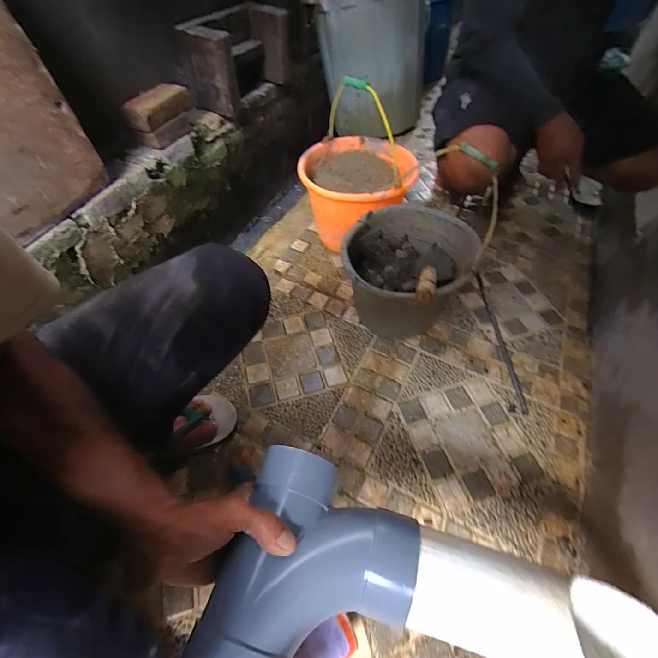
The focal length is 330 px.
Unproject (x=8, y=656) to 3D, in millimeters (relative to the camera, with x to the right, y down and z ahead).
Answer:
(-157, 160, 162)

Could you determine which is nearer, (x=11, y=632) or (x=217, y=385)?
(x=11, y=632)

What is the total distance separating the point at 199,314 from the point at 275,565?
0.844 feet

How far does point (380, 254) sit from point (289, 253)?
1.121 feet

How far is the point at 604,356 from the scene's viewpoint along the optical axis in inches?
28.80

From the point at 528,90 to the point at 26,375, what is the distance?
43.24 inches

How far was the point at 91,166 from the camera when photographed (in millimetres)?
732

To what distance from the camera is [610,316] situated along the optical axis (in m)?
0.789

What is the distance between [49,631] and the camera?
0.566 feet

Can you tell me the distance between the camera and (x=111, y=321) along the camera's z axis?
35.6 centimetres

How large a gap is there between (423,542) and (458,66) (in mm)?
1165

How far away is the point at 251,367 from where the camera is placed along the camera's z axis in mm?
726

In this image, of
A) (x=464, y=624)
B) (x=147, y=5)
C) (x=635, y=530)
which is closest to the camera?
(x=464, y=624)

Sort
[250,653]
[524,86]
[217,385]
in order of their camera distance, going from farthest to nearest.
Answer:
[524,86], [217,385], [250,653]

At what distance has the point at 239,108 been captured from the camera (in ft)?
3.358

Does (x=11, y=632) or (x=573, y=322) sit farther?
(x=573, y=322)

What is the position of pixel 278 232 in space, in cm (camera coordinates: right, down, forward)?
(-15.9, -30.5, 104.4)

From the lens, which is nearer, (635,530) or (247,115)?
(635,530)

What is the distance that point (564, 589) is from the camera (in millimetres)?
309

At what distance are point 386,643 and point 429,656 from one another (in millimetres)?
60

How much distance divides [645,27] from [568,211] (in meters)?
1.111

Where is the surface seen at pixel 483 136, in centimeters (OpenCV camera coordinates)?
(35.5, -44.2, 75.9)

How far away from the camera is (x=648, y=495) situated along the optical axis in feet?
1.538
